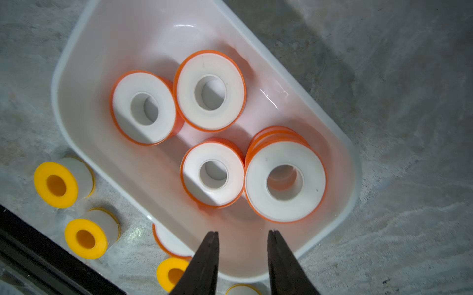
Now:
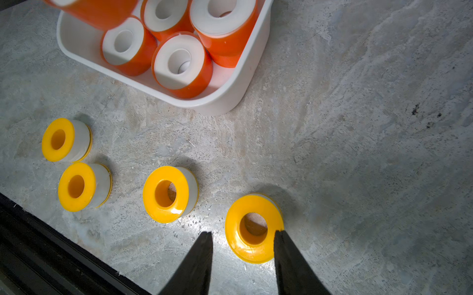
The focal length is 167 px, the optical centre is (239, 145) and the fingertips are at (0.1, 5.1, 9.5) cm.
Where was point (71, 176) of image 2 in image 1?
[78, 229]
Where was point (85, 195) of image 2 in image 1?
[97, 248]
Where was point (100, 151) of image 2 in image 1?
[105, 198]
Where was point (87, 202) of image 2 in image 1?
[101, 254]
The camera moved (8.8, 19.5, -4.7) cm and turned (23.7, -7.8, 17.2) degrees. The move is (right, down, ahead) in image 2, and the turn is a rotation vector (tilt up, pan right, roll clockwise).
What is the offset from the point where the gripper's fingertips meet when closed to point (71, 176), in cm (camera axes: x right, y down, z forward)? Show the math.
Same point in image 1: (78, 229)
Lens distortion: small
With the camera's turn undone = (78, 229) rotated by (-23.7, 7.8, -17.2) degrees = (110, 388)
Parallax in y = 388 - 176 = 212 px
Pixels from centre = 388 - 145 = 243 px
Depth = (focal length · move down - pixels from centre · move ahead) / parallax = (167 · 19.5 - 243 · (-4.7)) / 212 = (3256.5 - (-1142.1)) / 212 = 4398.6 / 212 = 20.7 cm
Right of the camera ≈ -20.9 cm
Down from the camera ≈ 3.6 cm
Offset = (right, down, depth) - fingertips = (-20.9, 3.6, 20.7) - (0.1, 5.1, 9.5) = (-21.0, -1.5, 11.2) cm
Between the fingers? no
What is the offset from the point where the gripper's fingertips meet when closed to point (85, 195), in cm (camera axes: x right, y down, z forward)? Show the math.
Same point in image 1: (97, 248)
Lens distortion: small
With the camera's turn undone = (97, 248) rotated by (-23.7, 7.8, -17.2) degrees = (132, 422)
Parallax in y = 422 - 195 = 227 px
Pixels from centre = 422 - 145 = 277 px
Depth = (focal length · move down - pixels from centre · move ahead) / parallax = (167 · 19.5 - 277 · (-4.7)) / 227 = (3256.5 - (-1301.9)) / 227 = 4558.4 / 227 = 20.1 cm
Right of the camera ≈ -18.7 cm
Down from the camera ≈ 5.6 cm
Offset = (right, down, depth) - fingertips = (-18.7, 5.6, 20.1) - (0.1, 5.1, 9.5) = (-18.8, 0.5, 10.6) cm
Between the fingers? no
